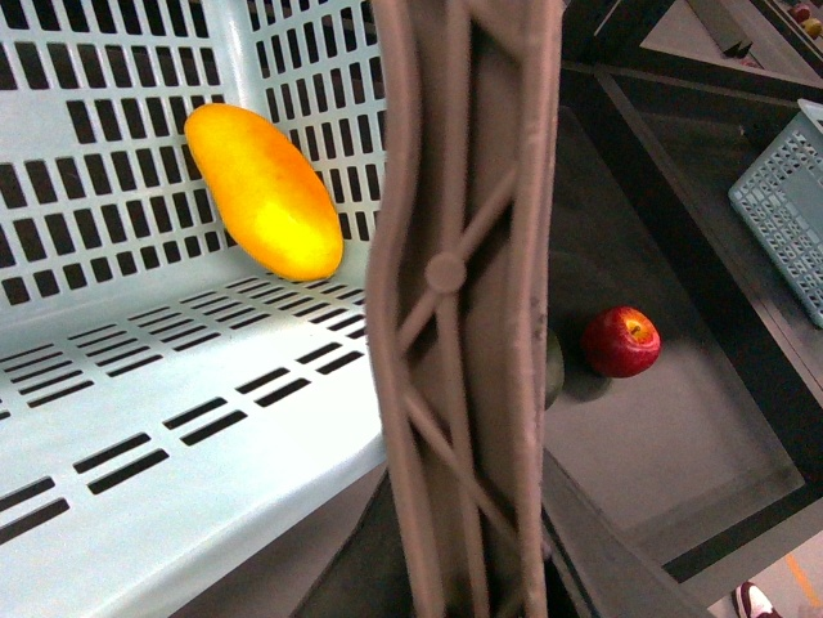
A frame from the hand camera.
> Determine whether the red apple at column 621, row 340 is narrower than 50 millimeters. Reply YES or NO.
NO.
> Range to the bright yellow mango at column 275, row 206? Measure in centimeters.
Close to 29.1 centimeters.
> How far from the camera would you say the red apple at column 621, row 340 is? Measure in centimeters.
The depth is 54.8 centimeters.
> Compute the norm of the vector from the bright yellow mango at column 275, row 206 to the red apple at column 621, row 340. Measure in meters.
Roughly 0.407 meters in a straight line.
